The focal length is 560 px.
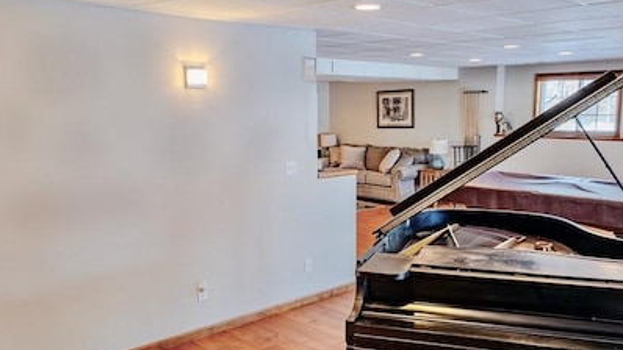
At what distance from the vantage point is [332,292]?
4.93 m

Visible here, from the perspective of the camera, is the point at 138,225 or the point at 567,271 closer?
the point at 567,271

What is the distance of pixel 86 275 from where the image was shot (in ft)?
11.5

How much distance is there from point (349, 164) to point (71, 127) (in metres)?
7.21

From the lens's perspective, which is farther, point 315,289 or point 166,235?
point 315,289

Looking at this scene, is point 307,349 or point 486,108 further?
point 486,108

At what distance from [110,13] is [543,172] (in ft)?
21.4

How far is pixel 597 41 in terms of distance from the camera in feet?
16.4

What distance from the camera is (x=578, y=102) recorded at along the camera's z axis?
220 cm

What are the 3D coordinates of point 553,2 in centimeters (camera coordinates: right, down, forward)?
(133, -95, 305)

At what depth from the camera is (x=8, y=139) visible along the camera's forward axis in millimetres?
3178

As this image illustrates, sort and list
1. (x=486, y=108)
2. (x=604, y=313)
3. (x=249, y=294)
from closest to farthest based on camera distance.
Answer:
(x=604, y=313), (x=249, y=294), (x=486, y=108)

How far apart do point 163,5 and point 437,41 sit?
2615mm

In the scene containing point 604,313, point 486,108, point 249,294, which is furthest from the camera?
point 486,108

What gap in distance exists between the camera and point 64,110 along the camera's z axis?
11.0ft

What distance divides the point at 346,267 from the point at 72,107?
2664mm

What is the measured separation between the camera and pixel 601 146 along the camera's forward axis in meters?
7.49

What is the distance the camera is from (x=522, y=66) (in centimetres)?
828

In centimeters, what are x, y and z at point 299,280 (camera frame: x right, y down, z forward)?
(-9, 88, 467)

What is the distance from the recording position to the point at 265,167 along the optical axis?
4.32m

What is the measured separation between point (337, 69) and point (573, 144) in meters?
3.51

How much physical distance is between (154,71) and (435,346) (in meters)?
2.52

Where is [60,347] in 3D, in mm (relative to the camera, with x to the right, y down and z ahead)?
(-1504, 1044, 3455)
